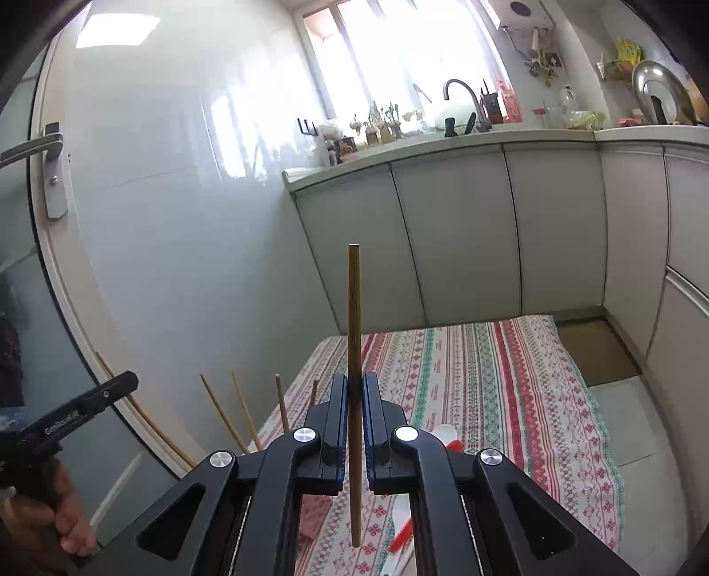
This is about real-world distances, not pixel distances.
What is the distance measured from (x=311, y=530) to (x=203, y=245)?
2.202ft

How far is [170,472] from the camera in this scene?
34.2 cm

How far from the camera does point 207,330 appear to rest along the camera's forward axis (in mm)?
621

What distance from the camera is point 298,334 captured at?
98.5cm

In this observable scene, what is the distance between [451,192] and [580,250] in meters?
0.557

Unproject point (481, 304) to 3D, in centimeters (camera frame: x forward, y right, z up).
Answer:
(100.5, 49.4, 3.0)

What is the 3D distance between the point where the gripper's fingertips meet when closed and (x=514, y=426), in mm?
355

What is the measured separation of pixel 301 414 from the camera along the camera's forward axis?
1.689 ft

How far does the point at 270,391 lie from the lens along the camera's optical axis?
2.661 ft

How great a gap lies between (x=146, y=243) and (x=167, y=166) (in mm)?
216

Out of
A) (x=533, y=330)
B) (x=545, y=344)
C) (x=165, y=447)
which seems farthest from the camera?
(x=533, y=330)

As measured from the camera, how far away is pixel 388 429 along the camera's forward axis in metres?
0.085

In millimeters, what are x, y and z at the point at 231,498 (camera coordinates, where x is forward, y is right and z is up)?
(56, -34, -51)

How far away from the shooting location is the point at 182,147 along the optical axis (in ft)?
1.732

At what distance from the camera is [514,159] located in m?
0.704

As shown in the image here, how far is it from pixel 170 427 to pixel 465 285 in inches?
40.07

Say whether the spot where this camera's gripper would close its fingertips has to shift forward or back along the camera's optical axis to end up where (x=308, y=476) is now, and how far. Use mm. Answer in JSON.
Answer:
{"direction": "back", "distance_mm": 63}

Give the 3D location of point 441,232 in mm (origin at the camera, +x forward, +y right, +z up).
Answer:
(921, 305, 283)

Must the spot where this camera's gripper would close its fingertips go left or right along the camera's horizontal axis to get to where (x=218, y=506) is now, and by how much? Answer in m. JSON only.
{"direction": "left", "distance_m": 0.034}

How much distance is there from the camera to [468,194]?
82.4 cm

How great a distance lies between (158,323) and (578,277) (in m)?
1.358

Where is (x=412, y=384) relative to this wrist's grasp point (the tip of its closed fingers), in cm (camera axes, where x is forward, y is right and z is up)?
(38.3, 10.8, -10.5)

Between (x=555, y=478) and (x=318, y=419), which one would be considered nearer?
(x=318, y=419)

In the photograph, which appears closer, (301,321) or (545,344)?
(545,344)

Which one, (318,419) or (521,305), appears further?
(521,305)

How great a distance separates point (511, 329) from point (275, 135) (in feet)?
3.560

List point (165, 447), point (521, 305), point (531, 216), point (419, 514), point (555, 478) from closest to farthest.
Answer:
point (419, 514) < point (555, 478) < point (165, 447) < point (531, 216) < point (521, 305)
